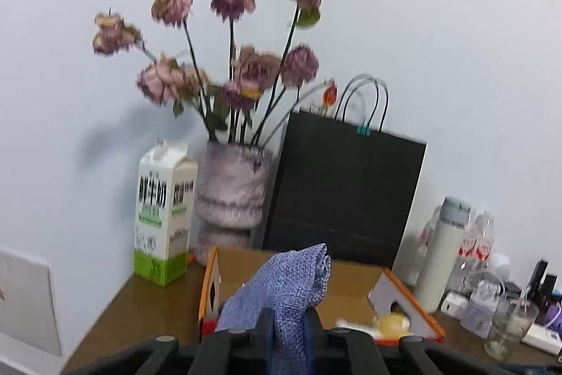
What's the length of the vector from the white thermos at (441,253) to the milk carton at (163,218)? (Unit: m) 0.496
how far apart the open orange cardboard box at (408,297) and the brown desk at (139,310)
(Unit: m) 0.415
Tell me how wide the black paper bag is. (Unit: m) 0.253
Which is the more distant of the blue woven cloth and the milk carton? milk carton
Which is farther from the spot the photo was taken from, the black paper bag or the brown desk? black paper bag
Now determine: the open orange cardboard box or the white thermos, which is farther from the camera? white thermos
